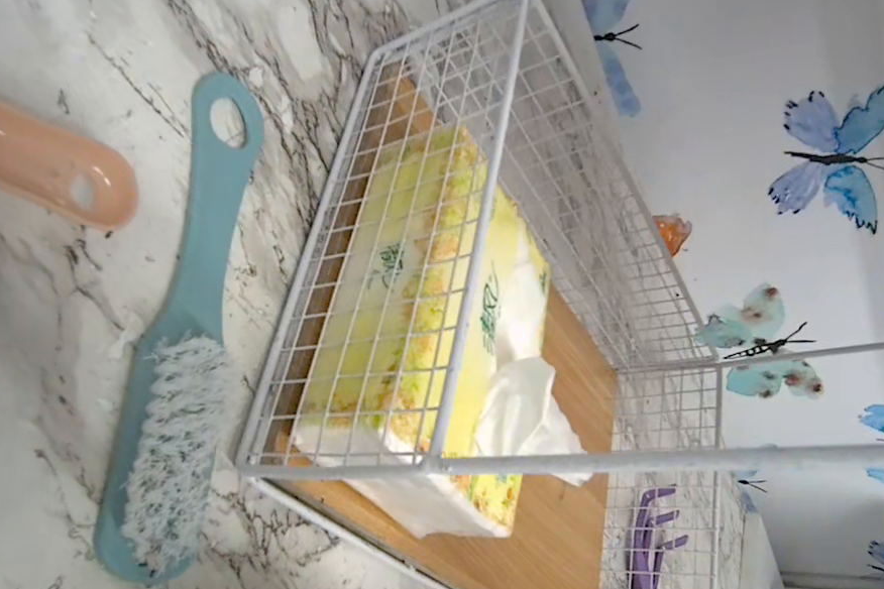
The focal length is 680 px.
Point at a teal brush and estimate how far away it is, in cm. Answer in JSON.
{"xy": [149, 528], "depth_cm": 19.2}
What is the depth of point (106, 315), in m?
0.203
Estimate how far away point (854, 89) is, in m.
0.557
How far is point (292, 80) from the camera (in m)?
0.275
